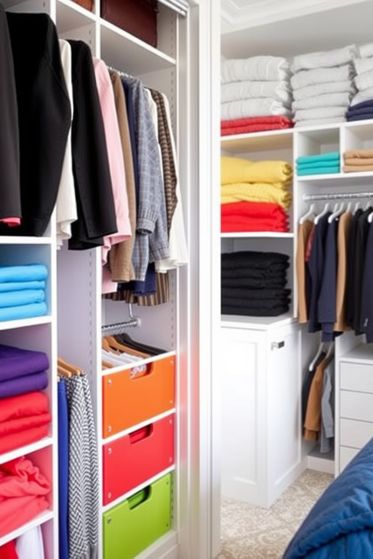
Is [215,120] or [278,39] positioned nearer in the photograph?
[215,120]

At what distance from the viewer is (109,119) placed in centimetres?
181

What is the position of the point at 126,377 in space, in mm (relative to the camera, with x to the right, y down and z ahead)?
(-213, 351, 1998)

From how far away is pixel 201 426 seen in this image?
2276 mm

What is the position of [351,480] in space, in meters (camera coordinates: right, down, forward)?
(0.36, 0.44, 1.24)

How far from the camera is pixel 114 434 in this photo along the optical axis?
195cm

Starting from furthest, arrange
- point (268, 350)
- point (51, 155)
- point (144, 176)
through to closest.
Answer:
point (268, 350)
point (144, 176)
point (51, 155)

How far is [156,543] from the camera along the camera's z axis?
221 cm

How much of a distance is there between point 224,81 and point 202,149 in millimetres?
1245

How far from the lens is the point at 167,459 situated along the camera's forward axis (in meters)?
2.25

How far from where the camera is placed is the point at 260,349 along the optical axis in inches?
110

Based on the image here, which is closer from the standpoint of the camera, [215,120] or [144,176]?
[144,176]

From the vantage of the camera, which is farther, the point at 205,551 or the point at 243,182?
the point at 243,182

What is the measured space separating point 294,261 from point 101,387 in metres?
1.61

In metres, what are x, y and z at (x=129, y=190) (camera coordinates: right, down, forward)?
(-0.19, -0.30, 1.87)

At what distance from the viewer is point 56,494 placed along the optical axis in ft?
5.37

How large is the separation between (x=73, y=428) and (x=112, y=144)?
91 centimetres

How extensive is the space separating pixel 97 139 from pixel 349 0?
1803 millimetres

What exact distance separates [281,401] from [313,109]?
1607 millimetres

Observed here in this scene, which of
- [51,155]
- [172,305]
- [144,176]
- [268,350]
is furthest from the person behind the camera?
[268,350]

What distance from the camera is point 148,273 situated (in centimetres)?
206

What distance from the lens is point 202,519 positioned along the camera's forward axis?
2.29 metres

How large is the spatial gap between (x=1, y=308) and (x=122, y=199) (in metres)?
0.54
